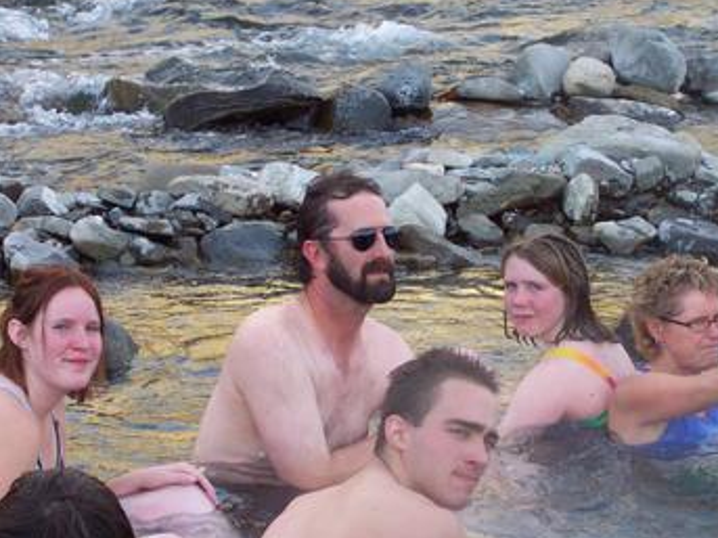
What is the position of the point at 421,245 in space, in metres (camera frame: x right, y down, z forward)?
(0.38, -0.14, 11.08)

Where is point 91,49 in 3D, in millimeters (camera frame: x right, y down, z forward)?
(-2491, -2045, 17169)

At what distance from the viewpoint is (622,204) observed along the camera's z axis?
38.8 feet

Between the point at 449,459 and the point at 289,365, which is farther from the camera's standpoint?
the point at 289,365

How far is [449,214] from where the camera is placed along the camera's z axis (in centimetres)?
1164

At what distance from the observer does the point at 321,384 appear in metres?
6.97

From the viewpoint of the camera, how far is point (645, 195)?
11.9 m

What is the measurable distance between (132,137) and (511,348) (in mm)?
5318

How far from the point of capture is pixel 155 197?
11441 mm

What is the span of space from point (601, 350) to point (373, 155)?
18.8ft

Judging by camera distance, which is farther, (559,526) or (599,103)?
(599,103)

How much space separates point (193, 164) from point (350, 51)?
4545 millimetres

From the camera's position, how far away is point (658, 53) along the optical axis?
14893 mm

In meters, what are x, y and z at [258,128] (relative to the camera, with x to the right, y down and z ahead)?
(-0.76, -1.07, 14.00)

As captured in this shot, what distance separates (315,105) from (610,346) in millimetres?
6840

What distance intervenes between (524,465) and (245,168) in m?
5.48

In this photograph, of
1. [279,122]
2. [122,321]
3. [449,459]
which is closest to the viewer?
[449,459]

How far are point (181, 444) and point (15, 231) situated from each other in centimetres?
336

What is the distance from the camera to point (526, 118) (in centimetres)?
1418

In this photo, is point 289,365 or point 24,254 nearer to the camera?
point 289,365

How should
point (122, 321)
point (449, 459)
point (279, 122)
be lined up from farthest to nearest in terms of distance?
point (279, 122), point (122, 321), point (449, 459)

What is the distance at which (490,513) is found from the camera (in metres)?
7.13

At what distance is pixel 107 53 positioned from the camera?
16.9 metres
